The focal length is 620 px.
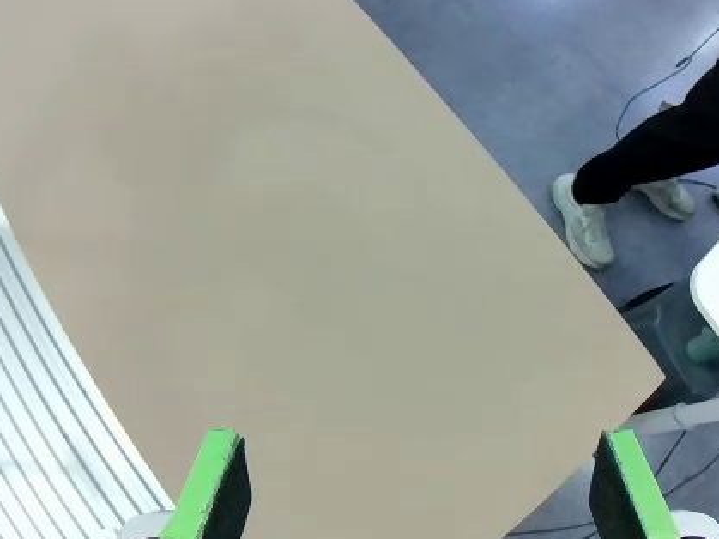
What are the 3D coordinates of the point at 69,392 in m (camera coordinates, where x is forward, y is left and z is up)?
(0.817, 0.418, -0.173)

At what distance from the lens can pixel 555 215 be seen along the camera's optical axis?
6.087 ft

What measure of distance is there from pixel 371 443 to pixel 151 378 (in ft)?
0.882

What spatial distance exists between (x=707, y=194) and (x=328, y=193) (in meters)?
1.738

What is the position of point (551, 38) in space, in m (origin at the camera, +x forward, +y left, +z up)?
(2.087, -0.689, 0.845)

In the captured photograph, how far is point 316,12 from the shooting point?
0.892 m

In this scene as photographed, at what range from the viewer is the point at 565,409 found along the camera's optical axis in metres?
0.744

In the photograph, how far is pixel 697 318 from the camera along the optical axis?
4.333 feet

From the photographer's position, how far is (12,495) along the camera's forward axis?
2.480 feet

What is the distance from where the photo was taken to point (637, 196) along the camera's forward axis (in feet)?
6.298

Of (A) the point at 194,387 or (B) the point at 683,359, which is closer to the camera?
(A) the point at 194,387

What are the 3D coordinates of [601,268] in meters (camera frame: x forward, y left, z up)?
(1.806, -0.738, 0.004)

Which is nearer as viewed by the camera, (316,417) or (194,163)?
(316,417)

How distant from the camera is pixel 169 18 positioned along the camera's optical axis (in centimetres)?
86.2

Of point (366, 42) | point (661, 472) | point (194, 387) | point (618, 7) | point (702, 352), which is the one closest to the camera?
point (194, 387)

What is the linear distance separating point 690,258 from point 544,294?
54.69 inches

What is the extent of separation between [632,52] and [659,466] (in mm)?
1514

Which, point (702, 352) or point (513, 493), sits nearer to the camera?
point (513, 493)

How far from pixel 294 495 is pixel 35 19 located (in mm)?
801

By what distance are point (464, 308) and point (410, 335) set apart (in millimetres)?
78

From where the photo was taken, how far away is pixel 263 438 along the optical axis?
0.693m

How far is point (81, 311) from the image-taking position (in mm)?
713

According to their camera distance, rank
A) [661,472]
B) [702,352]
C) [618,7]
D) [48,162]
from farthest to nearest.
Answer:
[618,7]
[661,472]
[702,352]
[48,162]
